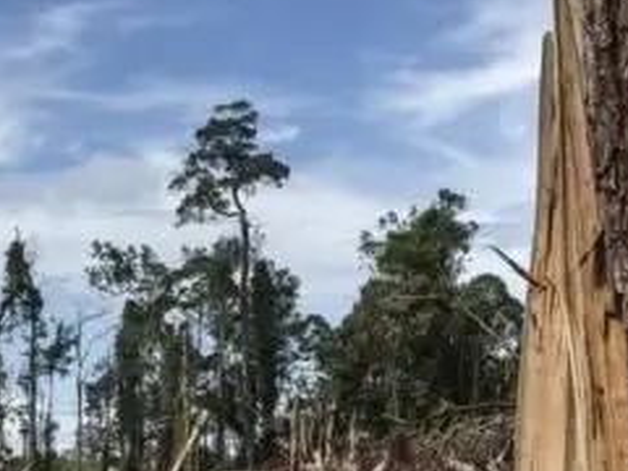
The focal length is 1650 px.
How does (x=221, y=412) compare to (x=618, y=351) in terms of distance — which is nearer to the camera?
(x=618, y=351)

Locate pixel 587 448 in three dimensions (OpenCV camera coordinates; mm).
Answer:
(969, 755, 5890)

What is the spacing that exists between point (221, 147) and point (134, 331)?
5.43m

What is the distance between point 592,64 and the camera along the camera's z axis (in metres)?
6.00

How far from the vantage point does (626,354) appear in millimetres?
5853

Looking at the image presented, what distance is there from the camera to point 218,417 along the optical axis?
1400 inches

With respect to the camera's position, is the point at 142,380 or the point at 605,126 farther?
the point at 142,380

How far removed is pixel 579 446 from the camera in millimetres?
5921

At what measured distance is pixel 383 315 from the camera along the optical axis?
30951 mm

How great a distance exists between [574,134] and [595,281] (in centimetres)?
55

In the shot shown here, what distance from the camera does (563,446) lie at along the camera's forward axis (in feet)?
19.6

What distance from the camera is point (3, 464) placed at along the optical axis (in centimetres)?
1183

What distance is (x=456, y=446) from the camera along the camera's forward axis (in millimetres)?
11070

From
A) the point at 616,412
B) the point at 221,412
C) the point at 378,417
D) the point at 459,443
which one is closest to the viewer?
the point at 616,412

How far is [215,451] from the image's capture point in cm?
3239

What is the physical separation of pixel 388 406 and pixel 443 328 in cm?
197

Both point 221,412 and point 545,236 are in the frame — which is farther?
point 221,412

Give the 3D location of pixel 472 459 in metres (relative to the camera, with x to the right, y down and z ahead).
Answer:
(1.02, 1.44, 10.71)

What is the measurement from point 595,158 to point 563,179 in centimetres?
20

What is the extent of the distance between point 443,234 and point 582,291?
28152mm

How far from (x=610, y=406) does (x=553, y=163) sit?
0.95m

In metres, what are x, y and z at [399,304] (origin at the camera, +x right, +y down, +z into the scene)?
(1.56, 1.27, 30.35)

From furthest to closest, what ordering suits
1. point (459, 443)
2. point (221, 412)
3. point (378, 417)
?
point (221, 412) → point (378, 417) → point (459, 443)
